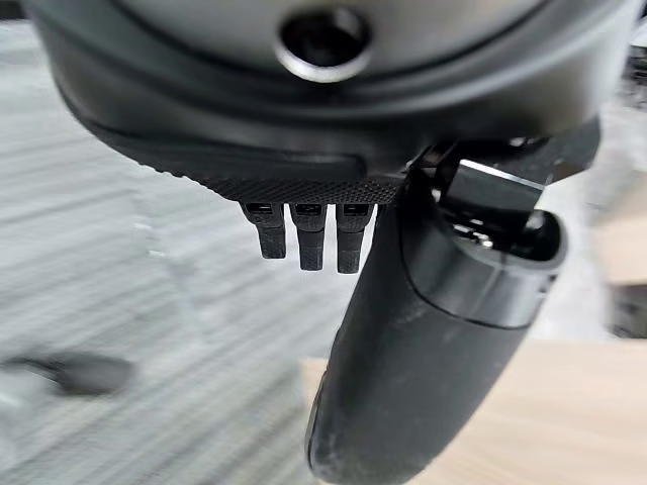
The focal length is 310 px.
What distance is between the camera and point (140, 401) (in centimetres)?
53.4

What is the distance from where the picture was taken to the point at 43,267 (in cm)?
49.0

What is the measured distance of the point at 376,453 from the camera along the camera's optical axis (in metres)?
0.11

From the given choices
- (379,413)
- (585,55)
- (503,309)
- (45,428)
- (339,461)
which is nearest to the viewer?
(585,55)

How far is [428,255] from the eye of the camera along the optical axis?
65mm

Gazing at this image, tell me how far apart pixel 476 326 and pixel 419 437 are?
2.21 inches

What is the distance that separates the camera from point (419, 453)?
0.10m

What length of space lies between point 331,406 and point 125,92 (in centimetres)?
10.5

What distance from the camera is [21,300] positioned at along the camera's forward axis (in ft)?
1.54

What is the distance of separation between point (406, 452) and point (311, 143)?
0.10m

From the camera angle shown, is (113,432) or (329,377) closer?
(329,377)

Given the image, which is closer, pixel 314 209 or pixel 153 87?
pixel 153 87

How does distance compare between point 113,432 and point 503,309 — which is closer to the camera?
point 503,309

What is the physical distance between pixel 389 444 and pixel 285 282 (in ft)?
2.06

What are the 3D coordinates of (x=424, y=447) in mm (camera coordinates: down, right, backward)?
(64, 29, -102)

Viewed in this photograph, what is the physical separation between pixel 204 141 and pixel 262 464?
2.432ft

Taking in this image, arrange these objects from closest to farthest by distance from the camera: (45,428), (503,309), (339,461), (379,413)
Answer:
1. (503,309)
2. (379,413)
3. (339,461)
4. (45,428)

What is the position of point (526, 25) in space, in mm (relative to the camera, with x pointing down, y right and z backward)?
(-30, 25, -40)

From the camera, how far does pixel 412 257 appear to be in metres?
0.07

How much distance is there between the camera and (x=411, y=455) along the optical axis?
10.6 cm

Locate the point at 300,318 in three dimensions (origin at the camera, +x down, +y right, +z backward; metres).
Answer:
(0.153, -0.087, -0.726)

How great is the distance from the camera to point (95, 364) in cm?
50.8

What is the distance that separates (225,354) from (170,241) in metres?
0.25
